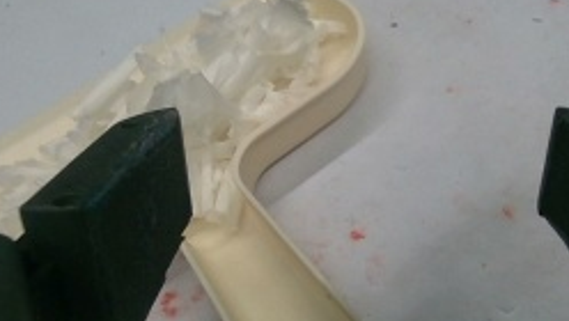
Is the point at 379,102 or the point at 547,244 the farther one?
the point at 379,102

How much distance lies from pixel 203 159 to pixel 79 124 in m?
0.055

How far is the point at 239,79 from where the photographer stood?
0.173 m

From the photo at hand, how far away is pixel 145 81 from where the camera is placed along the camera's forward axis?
18.1cm

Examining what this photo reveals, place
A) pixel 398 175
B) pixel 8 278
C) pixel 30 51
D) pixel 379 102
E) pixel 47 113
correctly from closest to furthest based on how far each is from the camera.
1. pixel 8 278
2. pixel 398 175
3. pixel 379 102
4. pixel 47 113
5. pixel 30 51

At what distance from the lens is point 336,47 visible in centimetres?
18.6

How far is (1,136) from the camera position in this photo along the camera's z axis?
224mm

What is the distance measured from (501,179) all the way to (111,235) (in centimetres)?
11.7

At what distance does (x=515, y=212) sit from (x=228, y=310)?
9.0 cm

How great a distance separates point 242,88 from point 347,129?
0.040 meters

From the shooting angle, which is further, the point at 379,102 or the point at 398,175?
the point at 379,102

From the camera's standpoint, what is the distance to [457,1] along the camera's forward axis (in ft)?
0.662

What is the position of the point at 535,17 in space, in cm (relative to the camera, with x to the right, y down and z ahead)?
(9.7, -5.6, 18.4)

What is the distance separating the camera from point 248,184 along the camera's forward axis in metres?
0.168

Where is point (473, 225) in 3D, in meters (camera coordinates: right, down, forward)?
(0.056, 0.019, 0.142)

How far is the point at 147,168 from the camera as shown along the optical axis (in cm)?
9.1

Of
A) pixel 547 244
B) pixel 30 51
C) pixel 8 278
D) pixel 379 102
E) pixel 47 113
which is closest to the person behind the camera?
pixel 8 278

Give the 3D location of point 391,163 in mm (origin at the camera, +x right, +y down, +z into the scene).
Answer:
(36, 1, 164)

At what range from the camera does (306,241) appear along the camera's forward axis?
0.156 meters

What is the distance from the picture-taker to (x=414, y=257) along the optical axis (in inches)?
5.60

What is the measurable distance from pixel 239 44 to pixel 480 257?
106 mm

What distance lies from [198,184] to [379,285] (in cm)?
6.7
